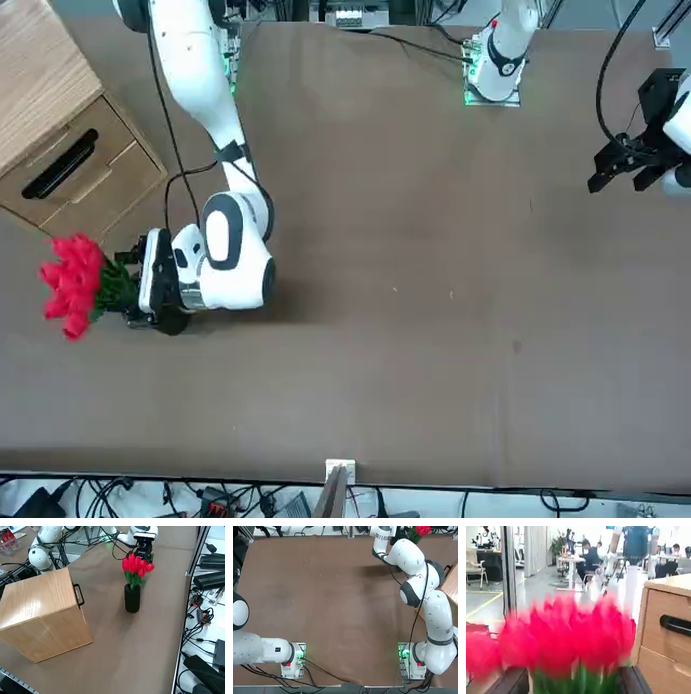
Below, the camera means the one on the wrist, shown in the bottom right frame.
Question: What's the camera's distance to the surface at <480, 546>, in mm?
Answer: 5678

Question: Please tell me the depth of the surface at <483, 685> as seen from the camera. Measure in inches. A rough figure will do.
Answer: 24

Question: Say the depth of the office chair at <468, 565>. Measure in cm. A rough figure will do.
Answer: 461

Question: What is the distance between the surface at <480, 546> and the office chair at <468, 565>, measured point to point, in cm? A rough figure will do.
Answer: 134

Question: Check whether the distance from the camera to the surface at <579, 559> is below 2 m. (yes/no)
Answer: no

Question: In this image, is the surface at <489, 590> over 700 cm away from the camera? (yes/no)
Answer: no

